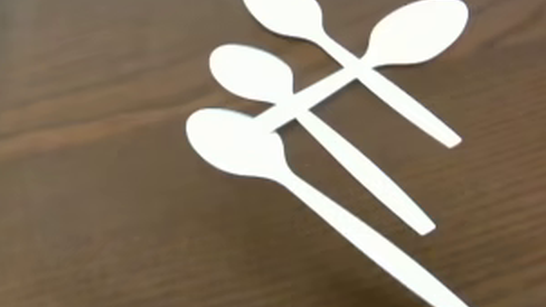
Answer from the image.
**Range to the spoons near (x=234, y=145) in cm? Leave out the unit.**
30.0

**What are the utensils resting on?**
They are resting on a brown wood-grain surface.

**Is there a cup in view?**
No, there is no cup in view.

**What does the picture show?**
The picture shows four white spoons lying on a brown wood-grain surface, with some of them crossing each other.

